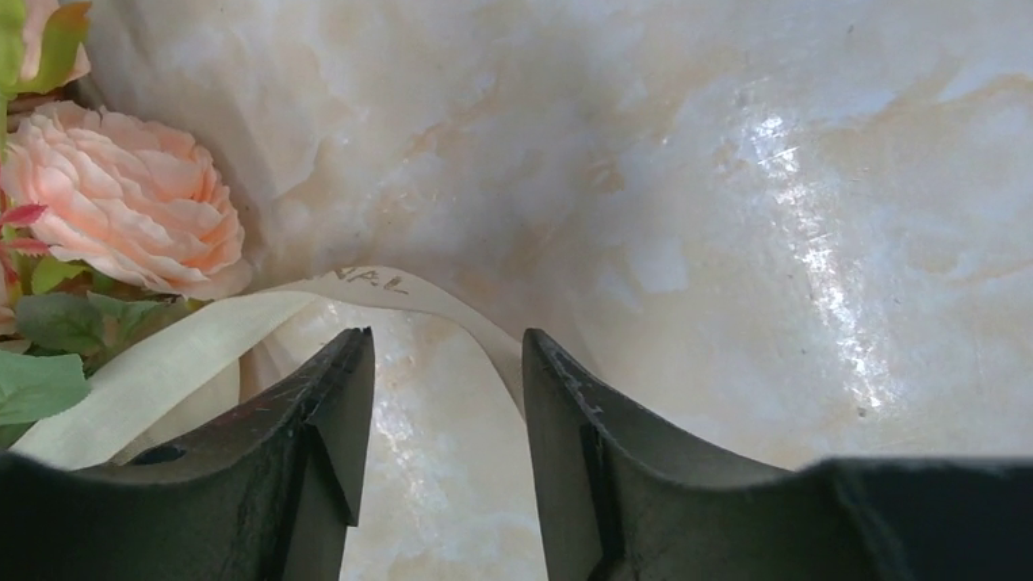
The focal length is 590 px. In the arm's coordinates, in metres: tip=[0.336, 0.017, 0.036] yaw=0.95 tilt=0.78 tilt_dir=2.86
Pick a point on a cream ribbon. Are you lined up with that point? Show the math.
Cream ribbon: at (165, 385)
Spot straight below the gripper: (467, 321)
Gap right in the picture ≈ -0.088 m
Gap up in the picture ≈ -0.021 m
Picture right, in the arm's axes = (cos(yaw), sin(yaw)) = (cos(0.95), sin(0.95)) = (0.582, 0.813)
Picture up, in the arm's axes = (-sin(yaw), cos(yaw)) = (-0.813, 0.582)
Move = gap right × picture right + gap up × picture up = -0.088 × (0.582, 0.813) + (-0.021) × (-0.813, 0.582) = (-0.034, -0.084) m
Target = tip + move = (0.336, 0.017) + (-0.034, -0.084) = (0.302, -0.067) m
Distance to move = √((-0.034)² + (-0.084)²) = 0.091 m
Lined up (within 0.02 m)? 0.091 ≥ 0.02, so no
